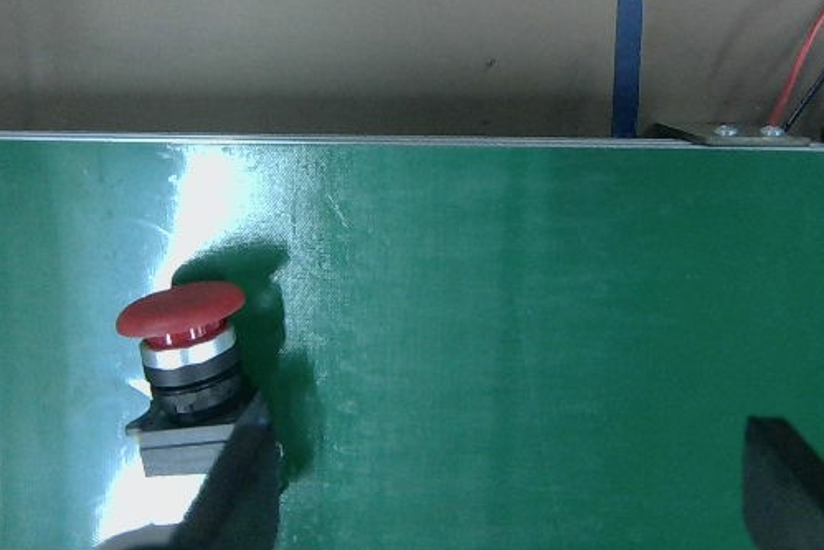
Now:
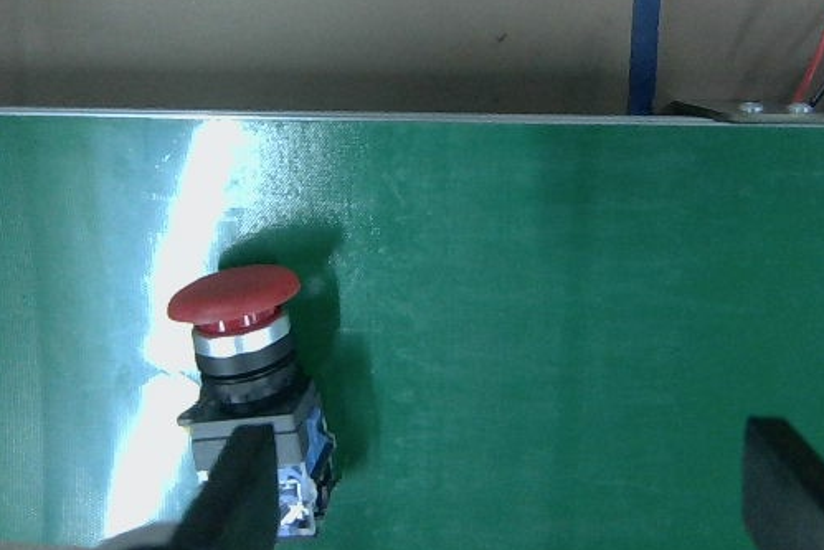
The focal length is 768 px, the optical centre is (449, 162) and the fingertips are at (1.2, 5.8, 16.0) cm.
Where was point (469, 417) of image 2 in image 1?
[409, 426]
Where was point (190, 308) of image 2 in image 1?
[138, 322]
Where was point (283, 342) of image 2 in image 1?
[227, 354]
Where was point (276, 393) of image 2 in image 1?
[221, 404]
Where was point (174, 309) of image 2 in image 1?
[123, 324]
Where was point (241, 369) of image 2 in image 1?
[187, 380]
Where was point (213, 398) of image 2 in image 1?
[161, 409]
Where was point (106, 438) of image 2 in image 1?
[62, 448]
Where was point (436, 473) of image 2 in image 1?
[379, 480]
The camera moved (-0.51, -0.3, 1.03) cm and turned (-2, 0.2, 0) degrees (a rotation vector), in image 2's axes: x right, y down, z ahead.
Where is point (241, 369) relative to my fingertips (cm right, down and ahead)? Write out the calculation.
Same point in image 1: (187, 380)
Lens distortion: too large to triangulate
Depth by eye ≈ 23.1 cm
Right of the camera = (x − centre x) × depth / focal length = (241 − 449) × 23.1 / 768 = -6.3 cm
Down from the camera = (y − centre y) × depth / focal length = (369 − 162) × 23.1 / 768 = 6.2 cm
From the fingertips = (right, down, depth) − fingertips = (-6.3, 6.2, 23.1) − (1.2, 5.8, 16.0) = (-7.5, 0.4, 7.1) cm
Between the fingers? no
